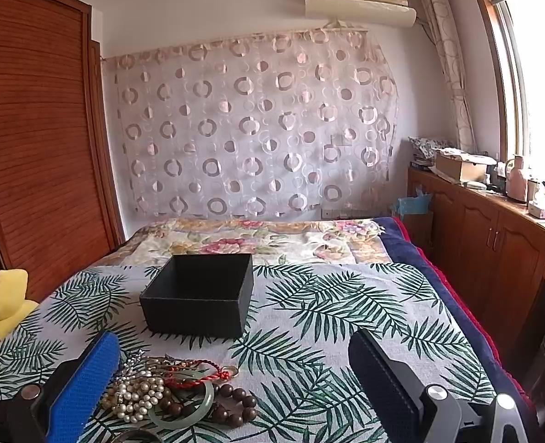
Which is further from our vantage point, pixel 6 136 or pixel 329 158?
pixel 329 158

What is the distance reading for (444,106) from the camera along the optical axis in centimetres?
190.0

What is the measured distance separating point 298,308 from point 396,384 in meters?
0.317

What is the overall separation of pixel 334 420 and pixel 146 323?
0.277 metres

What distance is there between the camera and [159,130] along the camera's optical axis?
209.9 centimetres

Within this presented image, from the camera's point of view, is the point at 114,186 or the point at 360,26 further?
the point at 114,186

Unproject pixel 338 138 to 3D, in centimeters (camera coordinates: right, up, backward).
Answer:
(51.9, 64.3, -209.6)

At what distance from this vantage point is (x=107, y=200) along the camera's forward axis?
1341mm

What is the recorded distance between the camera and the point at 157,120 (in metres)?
2.075

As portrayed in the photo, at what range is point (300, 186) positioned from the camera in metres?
2.232

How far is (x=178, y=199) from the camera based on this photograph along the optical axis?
227.5 cm

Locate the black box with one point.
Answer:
(200,295)

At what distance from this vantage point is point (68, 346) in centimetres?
28.5

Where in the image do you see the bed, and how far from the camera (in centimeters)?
(350,311), 36.1 centimeters

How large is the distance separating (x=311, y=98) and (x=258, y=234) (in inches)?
47.72

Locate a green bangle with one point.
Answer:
[185,410]

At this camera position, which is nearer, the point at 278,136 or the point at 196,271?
the point at 196,271

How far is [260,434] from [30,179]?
115.5cm

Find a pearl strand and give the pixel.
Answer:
(137, 399)

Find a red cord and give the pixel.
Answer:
(203, 376)

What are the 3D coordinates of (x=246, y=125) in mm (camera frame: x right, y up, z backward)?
(-183, 743, -2094)

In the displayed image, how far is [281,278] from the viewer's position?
454 millimetres
